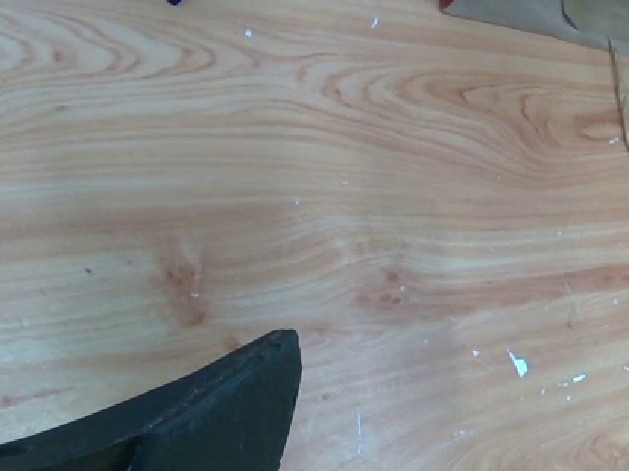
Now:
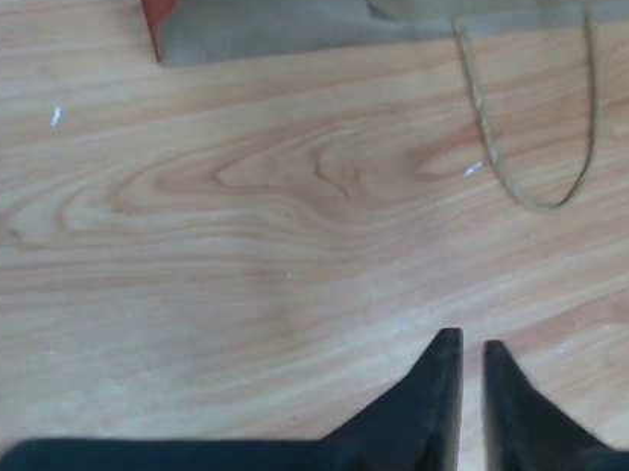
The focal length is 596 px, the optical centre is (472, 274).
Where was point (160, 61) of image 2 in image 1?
[441, 8]
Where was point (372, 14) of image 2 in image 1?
[565, 20]
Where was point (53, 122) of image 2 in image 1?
[372, 26]
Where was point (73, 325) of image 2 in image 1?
[362, 167]
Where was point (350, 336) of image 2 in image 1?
[531, 233]
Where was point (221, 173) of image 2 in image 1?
[465, 93]
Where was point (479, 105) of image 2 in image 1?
[622, 99]
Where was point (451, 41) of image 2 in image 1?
[607, 53]
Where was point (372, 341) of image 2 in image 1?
[544, 241]
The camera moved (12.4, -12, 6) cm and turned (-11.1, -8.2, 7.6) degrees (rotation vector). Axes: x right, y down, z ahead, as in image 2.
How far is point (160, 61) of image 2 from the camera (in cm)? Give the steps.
Match in image 1: (441, 8)
Lens distortion: small
Without the rotation = (441, 8) rotated by (11.1, 8.2, -7.6) degrees = (481, -143)
Shift in x = 481 − 160 = 321 px
Pixels from centre = 481 − 472 = 9 px
Depth = (focal length × move right − pixels from centre × move ahead) ÷ shift = (596 × 12.4 − 9 × 6) ÷ 321 = (7390.4 − 54) ÷ 321 = 7336.4 ÷ 321 = 22.9 cm
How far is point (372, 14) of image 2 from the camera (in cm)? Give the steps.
Match in image 1: (565, 20)
Lens distortion: small
Without the rotation = (565, 20) rotated by (11.1, 8.2, -7.6) degrees = (623, -160)
Shift in x = 623 − 372 = 251 px
Pixels from centre = 623 − 472 = 151 px
Depth = (focal length × move right − pixels from centre × move ahead) ÷ shift = (596 × 12.4 − 151 × 6) ÷ 251 = (7390.4 − 906) ÷ 251 = 6484.4 ÷ 251 = 25.8 cm
